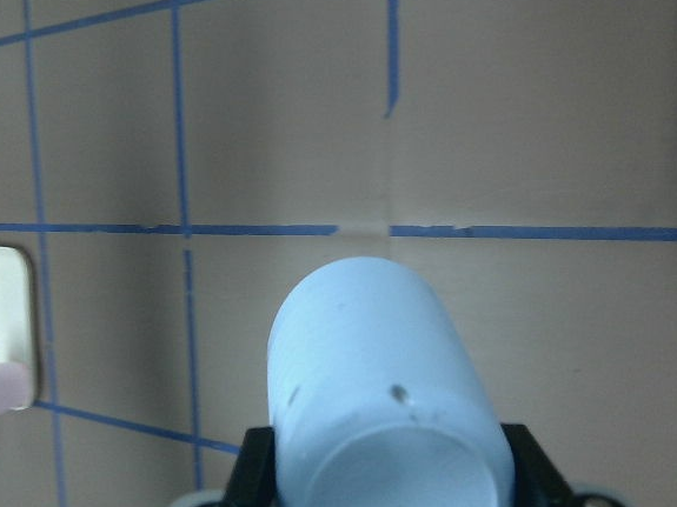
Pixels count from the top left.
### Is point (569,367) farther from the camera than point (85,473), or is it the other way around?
point (85,473)

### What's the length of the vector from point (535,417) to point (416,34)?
33.6 centimeters

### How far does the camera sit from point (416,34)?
46.6 centimeters

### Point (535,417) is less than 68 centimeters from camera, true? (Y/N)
Y

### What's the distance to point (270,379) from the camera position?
16.9 centimeters

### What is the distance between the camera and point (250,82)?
54.5 centimeters

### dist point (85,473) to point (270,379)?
66.8 centimeters

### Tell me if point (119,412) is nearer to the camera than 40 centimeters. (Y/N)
N

